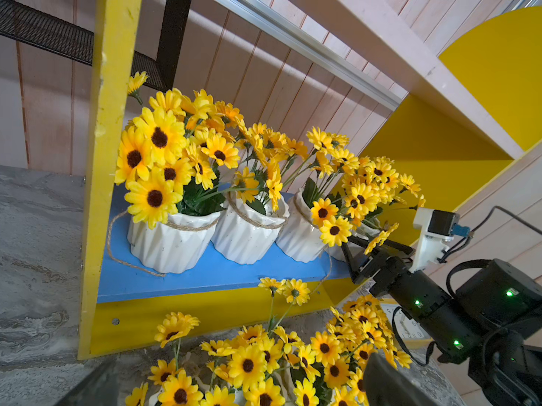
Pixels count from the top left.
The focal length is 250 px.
Please report the distance between the fingertips and the sunflower pot at x=246, y=233. Answer in a sentence.
I'd put it at 8.2 in.
Where does the blue board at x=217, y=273 sit laterally compared with the fingertips? Tell me briefly.
Probably 1.2 in to the left.
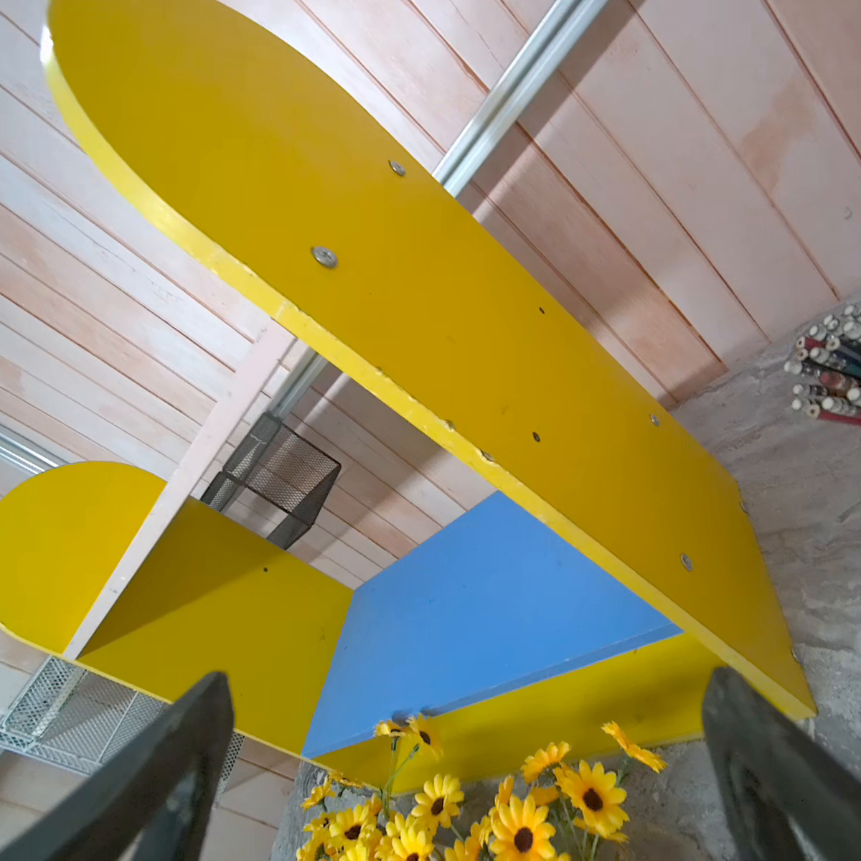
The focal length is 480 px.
Please report the distance between the fingertips and the blue board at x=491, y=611. Answer in a sentence.
I'd put it at 13.9 in.
